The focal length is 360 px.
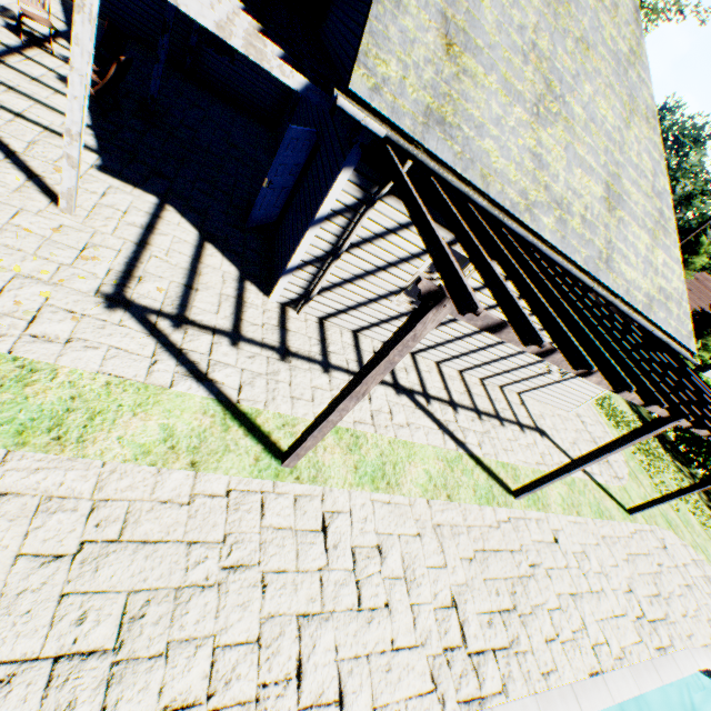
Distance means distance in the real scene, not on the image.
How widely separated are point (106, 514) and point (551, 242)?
7.20 metres

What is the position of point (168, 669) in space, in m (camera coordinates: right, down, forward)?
(-1.49, 2.49, 2.82)

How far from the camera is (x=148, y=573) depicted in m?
3.12

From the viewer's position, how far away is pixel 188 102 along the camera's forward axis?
10.2 meters

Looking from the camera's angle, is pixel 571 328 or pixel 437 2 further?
pixel 437 2

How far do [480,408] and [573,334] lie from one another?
4.28 meters

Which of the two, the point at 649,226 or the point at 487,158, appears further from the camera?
the point at 649,226

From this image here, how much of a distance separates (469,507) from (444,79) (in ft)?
21.3

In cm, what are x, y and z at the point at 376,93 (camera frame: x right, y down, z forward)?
(25, -318, 432)

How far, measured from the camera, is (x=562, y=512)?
24.5ft

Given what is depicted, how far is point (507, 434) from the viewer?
27.0ft

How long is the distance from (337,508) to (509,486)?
413 centimetres

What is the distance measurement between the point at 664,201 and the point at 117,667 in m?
12.5

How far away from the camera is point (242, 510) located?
390 centimetres

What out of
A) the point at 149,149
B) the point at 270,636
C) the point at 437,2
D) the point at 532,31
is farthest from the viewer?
the point at 149,149

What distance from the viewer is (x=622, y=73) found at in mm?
7520

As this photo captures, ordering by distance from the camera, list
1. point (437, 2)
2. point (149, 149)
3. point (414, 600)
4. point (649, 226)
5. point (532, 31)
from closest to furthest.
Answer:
point (414, 600) < point (437, 2) < point (532, 31) < point (149, 149) < point (649, 226)

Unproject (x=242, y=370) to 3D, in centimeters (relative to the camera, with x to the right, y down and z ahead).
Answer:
(-163, 22, 513)

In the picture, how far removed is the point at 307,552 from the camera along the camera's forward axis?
4000 millimetres

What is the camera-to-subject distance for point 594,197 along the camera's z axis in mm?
6883

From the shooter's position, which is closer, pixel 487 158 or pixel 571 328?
pixel 571 328

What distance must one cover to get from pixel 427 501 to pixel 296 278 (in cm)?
428

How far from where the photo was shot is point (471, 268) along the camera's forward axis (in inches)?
265
